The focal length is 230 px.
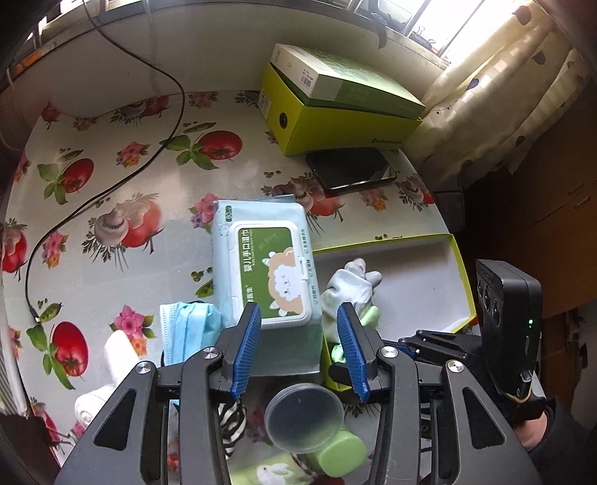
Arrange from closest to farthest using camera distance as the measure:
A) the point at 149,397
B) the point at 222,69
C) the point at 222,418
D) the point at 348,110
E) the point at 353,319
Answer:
the point at 149,397 < the point at 353,319 < the point at 222,418 < the point at 348,110 < the point at 222,69

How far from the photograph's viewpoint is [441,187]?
25.57 inches

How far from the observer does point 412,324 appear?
28.2 cm

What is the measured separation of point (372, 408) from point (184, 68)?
0.590 meters

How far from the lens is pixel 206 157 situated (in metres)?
0.291

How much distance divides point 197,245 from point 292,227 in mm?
114

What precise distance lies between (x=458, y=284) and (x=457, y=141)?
0.325m

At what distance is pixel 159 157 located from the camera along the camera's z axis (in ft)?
0.886

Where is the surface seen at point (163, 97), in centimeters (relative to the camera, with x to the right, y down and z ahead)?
(-24.6, -28.1, 29.9)

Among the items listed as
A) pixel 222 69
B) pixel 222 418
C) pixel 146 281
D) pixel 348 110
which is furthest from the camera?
pixel 222 69

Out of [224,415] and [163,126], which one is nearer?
[224,415]

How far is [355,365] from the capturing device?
81 mm

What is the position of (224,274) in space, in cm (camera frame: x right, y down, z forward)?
(-6.1, 2.0, 18.5)

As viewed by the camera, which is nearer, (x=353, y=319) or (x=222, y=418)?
(x=353, y=319)

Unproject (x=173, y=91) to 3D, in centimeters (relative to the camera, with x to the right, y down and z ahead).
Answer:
(-22.7, -29.1, 30.1)

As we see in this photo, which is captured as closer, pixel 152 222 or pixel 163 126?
pixel 152 222

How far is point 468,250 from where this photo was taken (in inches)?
32.71

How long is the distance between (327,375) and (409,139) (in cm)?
48.9

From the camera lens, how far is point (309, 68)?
21.3cm

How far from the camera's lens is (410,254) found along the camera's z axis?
326 mm

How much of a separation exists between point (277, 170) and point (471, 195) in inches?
35.17

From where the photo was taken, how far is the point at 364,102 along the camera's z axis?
26.6 cm

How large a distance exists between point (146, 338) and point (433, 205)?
0.506 m
